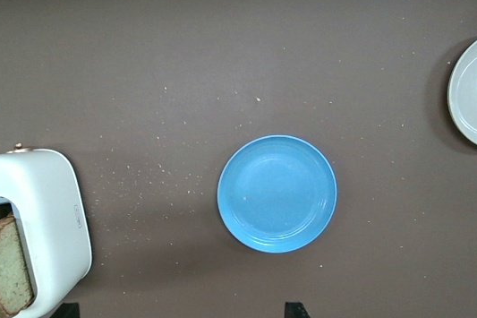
Q: Facing the lens head-on, would the toaster seen at (29, 183) be off to your left or right?
A: Right
Q: Seen from the wrist camera, if the arm fetches the slice seen at (0, 272) and brings it back to the gripper's starting point, is the trip back a move to the left?
A: No
Q: In a left-right flipped copy of this image, is the toaster seen at (29, 183) to the left or right of the gripper?
A: Right
